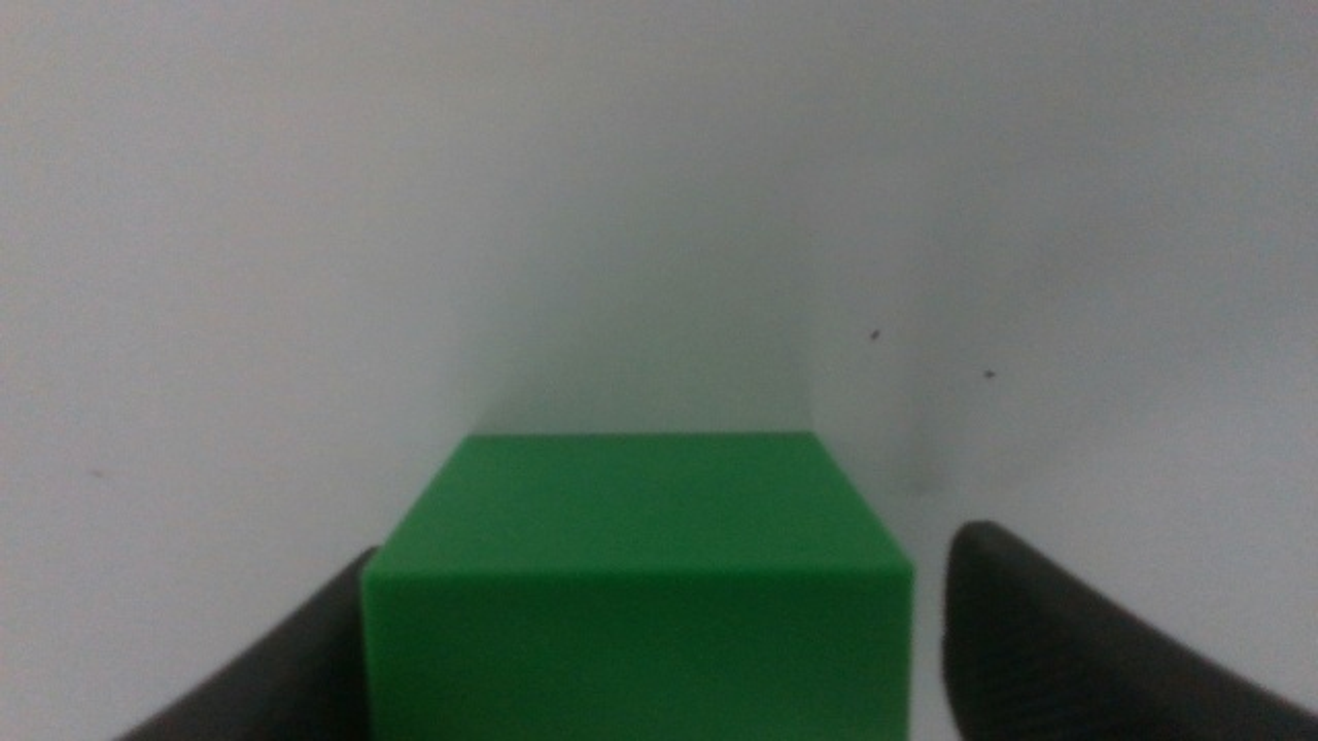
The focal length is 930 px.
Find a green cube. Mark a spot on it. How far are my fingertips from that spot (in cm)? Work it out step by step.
Where the fingertips would meet: pixel (698, 599), depth ≈ 11.9 cm
Green cube: pixel (633, 587), depth ≈ 8.9 cm
Forward = object depth - fingertip depth = 8.9 - 11.9 = -3.0 cm
Right of the fingertips ≈ -0.7 cm
Down from the fingertips ≈ -0.8 cm
Total distance = √(forward² + right² + down²) = √((-3.0)² + (-0.7)² + (-0.8)²) = 3.2 cm
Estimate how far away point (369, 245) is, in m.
0.130
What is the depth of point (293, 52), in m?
0.126
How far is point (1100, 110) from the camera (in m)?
0.129
